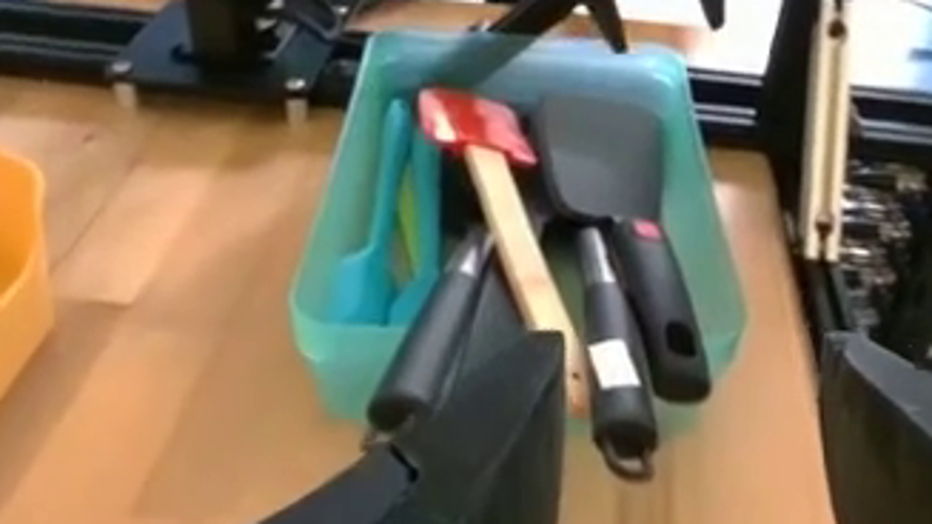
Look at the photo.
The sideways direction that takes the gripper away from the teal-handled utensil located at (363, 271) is right.
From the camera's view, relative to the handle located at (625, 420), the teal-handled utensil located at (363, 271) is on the left.
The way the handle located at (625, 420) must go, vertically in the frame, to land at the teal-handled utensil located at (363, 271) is up.
